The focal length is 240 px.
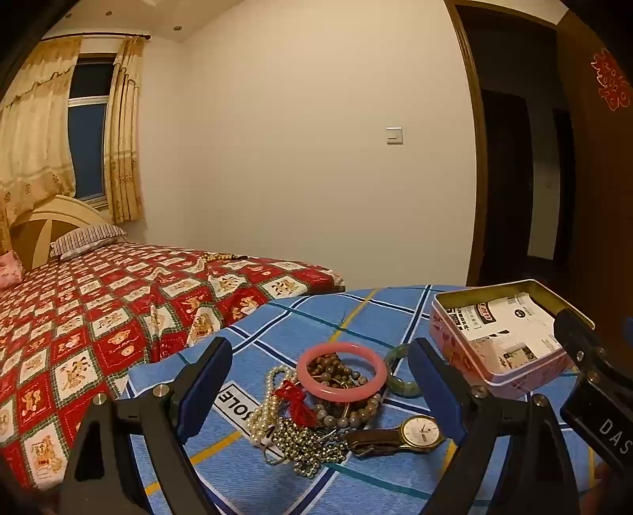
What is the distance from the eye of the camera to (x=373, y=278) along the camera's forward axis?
144.0 centimetres

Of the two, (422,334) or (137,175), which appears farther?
(137,175)

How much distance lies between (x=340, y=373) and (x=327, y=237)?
4.305 feet

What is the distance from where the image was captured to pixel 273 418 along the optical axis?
0.558ft

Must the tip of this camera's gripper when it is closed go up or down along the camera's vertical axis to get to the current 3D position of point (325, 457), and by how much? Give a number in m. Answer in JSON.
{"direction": "down", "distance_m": 0.097}

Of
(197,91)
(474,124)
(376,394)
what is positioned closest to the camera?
(376,394)

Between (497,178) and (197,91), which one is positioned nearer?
(197,91)

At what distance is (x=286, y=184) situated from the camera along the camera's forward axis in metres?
1.465

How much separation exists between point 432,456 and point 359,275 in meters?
1.360

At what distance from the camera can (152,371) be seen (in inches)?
7.43

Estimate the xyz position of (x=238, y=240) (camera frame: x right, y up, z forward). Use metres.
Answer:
(-0.620, 0.258, 1.796)

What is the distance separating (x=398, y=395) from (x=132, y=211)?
7.213 feet

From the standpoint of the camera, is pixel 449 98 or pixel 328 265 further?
pixel 328 265

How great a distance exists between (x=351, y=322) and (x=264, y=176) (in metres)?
1.459

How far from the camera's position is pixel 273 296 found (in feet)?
1.389

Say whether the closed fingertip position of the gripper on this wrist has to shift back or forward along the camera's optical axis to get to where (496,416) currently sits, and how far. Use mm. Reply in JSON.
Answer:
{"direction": "back", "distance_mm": 80}

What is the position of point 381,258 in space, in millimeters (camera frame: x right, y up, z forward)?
(357, 87, 1379)

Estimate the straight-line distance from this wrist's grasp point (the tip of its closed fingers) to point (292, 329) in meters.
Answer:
0.170

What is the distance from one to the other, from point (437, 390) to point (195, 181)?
221.6 cm

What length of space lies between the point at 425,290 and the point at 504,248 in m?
2.540

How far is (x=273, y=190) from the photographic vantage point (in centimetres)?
151.8

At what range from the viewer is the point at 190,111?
1573 mm

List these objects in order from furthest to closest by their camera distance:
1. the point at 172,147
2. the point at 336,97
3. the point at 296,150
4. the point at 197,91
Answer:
the point at 172,147, the point at 197,91, the point at 296,150, the point at 336,97

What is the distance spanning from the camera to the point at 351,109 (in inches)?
44.46

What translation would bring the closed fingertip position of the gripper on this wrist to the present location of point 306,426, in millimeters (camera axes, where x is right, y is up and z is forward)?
(-9, -75, 20)

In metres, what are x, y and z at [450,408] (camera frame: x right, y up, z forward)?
(0.044, -0.045, 0.065)

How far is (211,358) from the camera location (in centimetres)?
8.5
